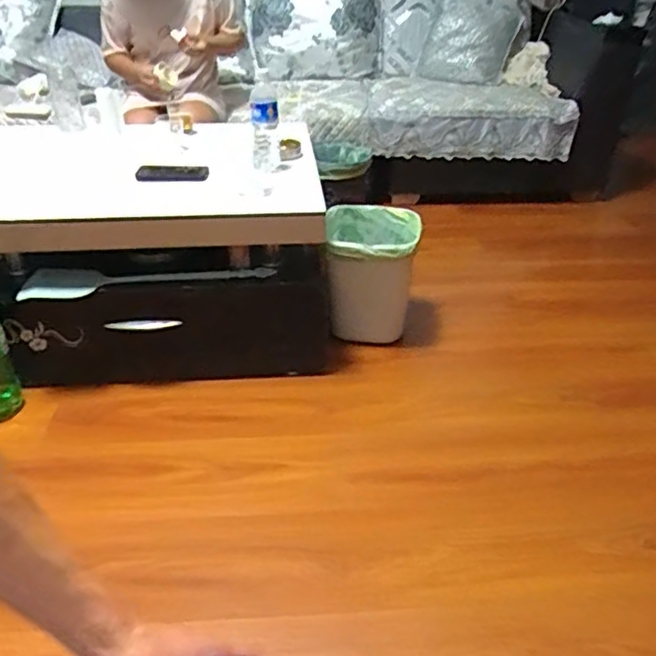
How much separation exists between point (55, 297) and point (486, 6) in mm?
1881

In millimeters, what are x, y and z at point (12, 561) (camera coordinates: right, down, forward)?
(-200, 148, 376)

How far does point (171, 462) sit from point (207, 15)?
4.590ft

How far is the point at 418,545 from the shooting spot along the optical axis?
3.376ft

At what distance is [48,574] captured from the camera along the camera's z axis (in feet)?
1.261

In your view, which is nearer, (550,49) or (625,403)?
(625,403)

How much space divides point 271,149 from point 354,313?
16.58 inches

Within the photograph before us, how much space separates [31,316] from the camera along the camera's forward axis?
4.101 feet

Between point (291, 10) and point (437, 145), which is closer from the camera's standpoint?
point (437, 145)

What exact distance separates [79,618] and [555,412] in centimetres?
113.1

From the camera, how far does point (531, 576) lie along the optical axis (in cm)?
97.1

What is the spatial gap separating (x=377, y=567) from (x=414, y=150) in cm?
146.1

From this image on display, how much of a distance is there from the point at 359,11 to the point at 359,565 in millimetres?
2037

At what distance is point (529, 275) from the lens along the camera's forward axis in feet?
6.188

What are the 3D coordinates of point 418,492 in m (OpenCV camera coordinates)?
(0.170, 0.312, 1.122)

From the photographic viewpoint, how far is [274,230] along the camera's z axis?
3.954 ft

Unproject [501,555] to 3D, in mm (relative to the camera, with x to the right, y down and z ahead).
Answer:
(295, 387, 1009)

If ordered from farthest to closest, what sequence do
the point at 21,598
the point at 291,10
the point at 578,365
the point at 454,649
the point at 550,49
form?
the point at 550,49 > the point at 291,10 > the point at 578,365 > the point at 454,649 > the point at 21,598

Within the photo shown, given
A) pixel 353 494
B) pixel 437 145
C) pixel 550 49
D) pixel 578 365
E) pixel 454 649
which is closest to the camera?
pixel 454 649

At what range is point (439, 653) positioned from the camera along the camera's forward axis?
860 mm

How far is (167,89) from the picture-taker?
5.983ft

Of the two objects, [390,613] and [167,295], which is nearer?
[390,613]

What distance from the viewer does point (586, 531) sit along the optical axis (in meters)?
1.044
